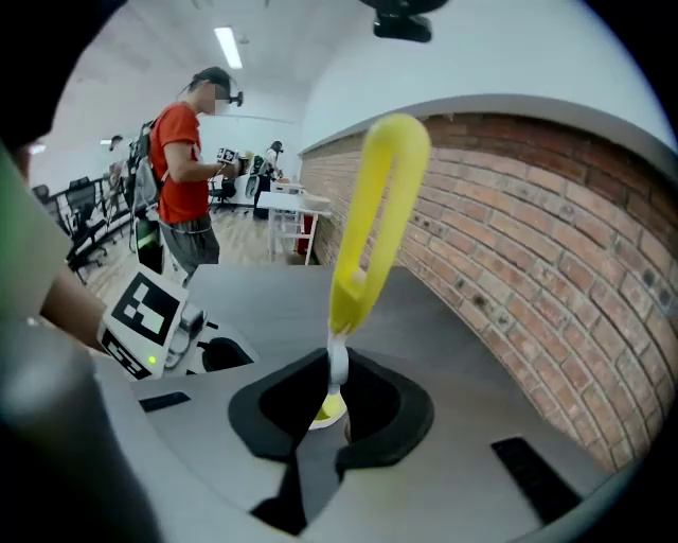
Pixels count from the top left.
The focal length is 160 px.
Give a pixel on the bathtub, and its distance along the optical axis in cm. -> No bathtub visible.
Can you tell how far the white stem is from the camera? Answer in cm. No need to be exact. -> ~9 centimetres.
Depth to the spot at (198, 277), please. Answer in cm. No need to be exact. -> ~35 centimetres.
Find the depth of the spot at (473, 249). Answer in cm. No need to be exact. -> ~44 centimetres.
